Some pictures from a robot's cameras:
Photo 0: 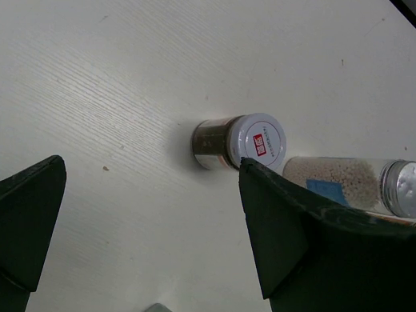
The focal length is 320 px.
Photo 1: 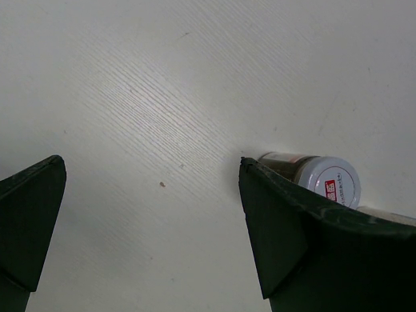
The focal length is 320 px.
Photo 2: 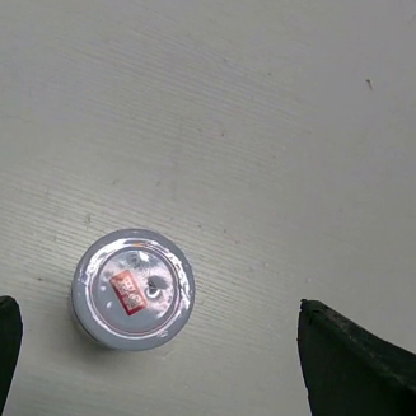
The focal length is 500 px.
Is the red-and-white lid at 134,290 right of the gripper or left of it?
Left.
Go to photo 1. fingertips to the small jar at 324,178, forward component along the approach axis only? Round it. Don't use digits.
Six centimetres.
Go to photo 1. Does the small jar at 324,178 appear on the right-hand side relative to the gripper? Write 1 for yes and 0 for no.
1
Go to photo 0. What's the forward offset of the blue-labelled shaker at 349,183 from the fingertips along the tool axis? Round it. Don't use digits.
Nine centimetres.
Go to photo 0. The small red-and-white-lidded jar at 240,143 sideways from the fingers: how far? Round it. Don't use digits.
Right by eight centimetres.
